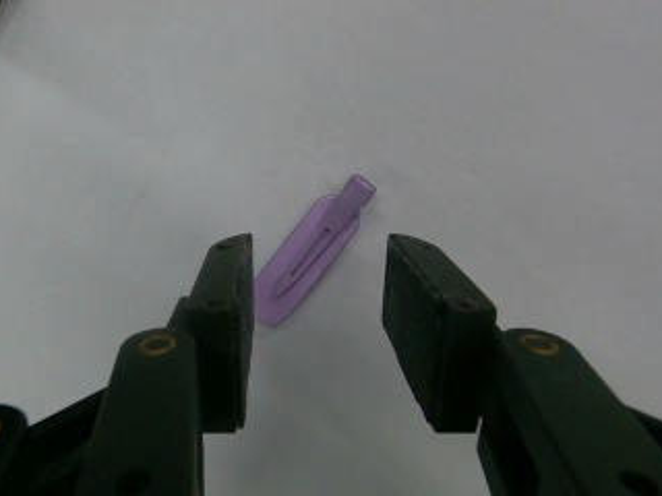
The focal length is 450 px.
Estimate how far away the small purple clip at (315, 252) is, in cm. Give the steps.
Real span ≈ 1.5 cm
Edge pixels: (292, 234), (330, 264)
Span in the image = √((330 − 292)² + (264 − 234)²) = 48 px
Distance = focal length × real span ÷ span in the image = 450 × 1.5 ÷ 48 = 14.1 cm
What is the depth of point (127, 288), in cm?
14.7
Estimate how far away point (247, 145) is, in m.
0.143
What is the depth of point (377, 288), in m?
0.138
